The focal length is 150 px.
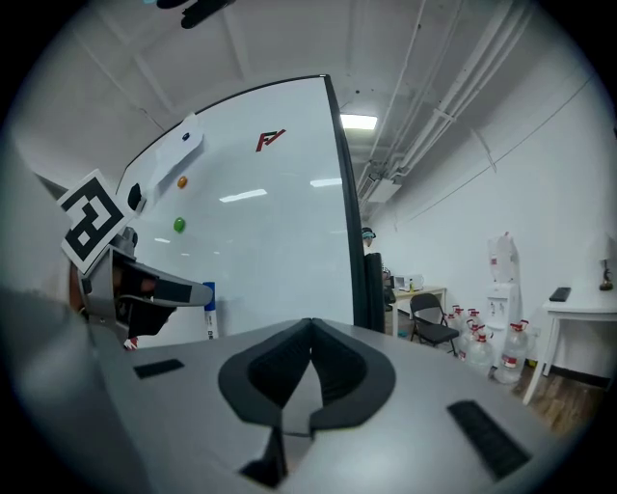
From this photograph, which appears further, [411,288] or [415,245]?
[415,245]

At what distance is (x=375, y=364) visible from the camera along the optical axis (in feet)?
0.163

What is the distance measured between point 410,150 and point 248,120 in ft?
8.842

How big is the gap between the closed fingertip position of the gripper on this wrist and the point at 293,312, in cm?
9.9

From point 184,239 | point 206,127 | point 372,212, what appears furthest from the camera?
point 372,212

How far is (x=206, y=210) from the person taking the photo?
25.0cm

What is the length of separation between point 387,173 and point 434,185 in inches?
40.15

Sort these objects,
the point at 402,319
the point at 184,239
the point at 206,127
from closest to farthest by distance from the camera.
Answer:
the point at 184,239 < the point at 206,127 < the point at 402,319

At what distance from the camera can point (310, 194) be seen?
8.87 inches

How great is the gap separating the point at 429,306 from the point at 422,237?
1596 millimetres

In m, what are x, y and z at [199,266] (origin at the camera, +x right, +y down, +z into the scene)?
(-0.207, 0.038, 0.229)

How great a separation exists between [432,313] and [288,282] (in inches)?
112.82

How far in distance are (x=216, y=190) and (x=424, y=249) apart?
3.298m

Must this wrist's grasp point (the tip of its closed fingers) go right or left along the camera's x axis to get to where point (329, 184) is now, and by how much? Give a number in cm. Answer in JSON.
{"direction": "right", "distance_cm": 3.6}

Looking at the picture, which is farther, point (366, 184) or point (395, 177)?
point (366, 184)

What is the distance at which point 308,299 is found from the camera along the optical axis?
0.196 metres

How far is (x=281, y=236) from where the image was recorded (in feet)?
0.716

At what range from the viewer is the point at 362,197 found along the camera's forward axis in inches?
145.79

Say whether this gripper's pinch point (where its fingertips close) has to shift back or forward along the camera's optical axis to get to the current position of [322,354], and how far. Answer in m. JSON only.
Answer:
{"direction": "back", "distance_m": 0.019}

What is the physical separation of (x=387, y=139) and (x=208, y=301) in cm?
339.7

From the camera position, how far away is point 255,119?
0.953 ft

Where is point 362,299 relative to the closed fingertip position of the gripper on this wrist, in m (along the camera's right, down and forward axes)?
(0.076, 0.019, 0.077)

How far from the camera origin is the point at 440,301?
186.3cm

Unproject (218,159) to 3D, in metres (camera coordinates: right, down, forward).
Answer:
(-0.215, -0.200, 0.276)

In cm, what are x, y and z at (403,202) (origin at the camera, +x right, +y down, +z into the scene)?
(226.6, -107.8, 315.8)

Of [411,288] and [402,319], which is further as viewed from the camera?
[402,319]

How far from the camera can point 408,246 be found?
3.030 meters
